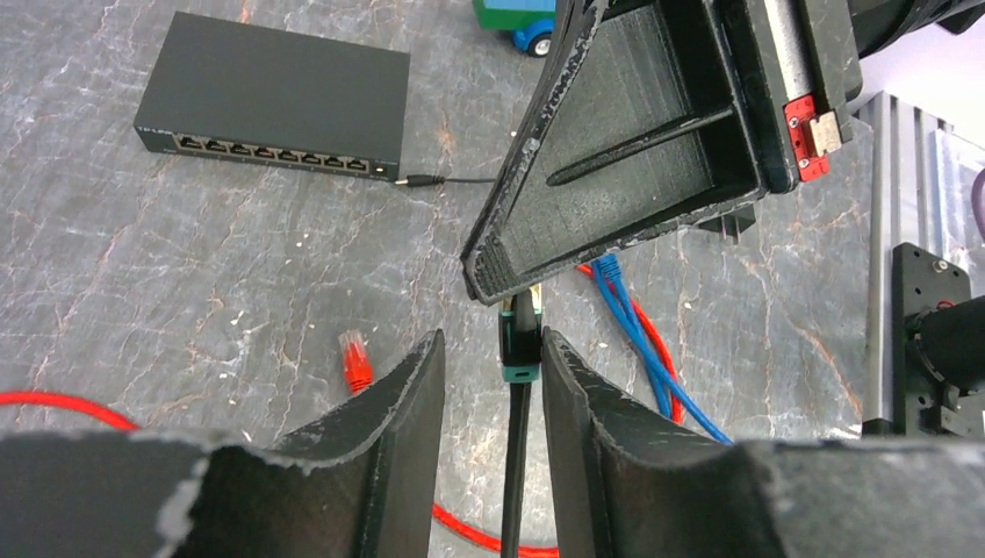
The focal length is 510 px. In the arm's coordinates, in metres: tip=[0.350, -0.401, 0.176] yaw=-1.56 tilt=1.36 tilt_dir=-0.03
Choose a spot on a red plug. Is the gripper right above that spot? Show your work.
Red plug: pixel (357, 365)
Where the gripper would land: (493, 343)
Error right in the picture ≈ -0.052 m
Error up in the picture ≈ 0.037 m, ignoring height (the point only appears below the landing spot because of the viewpoint)
Picture right, in the arm's axes = (cos(yaw), sin(yaw)) = (cos(-1.56), sin(-1.56)) = (0.011, -1.000)
Picture up, in the arm's axes = (-sin(yaw), cos(yaw)) = (1.000, 0.011)
Move = error right × picture right + error up × picture up = -0.052 × (0.011, -1.000) + 0.037 × (1.000, 0.011) = (0.036, 0.052) m
Goal = tip + move = (0.350, -0.401) + (0.036, 0.052) = (0.386, -0.349) m
Distance to move = √(0.036² + 0.052²) = 0.063 m
Lined up (within 0.02 m)? 0.063 ≥ 0.02, so no
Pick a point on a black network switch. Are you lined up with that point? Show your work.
Black network switch: pixel (265, 95)
Where the gripper would land: (493, 343)
Error right in the picture ≈ -0.131 m
Error up in the picture ≈ 0.207 m
Picture right, in the arm's axes = (cos(yaw), sin(yaw)) = (cos(-1.56), sin(-1.56)) = (0.011, -1.000)
Picture up, in the arm's axes = (-sin(yaw), cos(yaw)) = (1.000, 0.011)
Move = error right × picture right + error up × picture up = -0.131 × (0.011, -1.000) + 0.207 × (1.000, 0.011) = (0.206, 0.133) m
Goal = tip + move = (0.350, -0.401) + (0.206, 0.133) = (0.556, -0.268) m
Distance to move = √(0.206² + 0.133²) = 0.245 m
Lined up (within 0.02 m)? 0.245 ≥ 0.02, so no
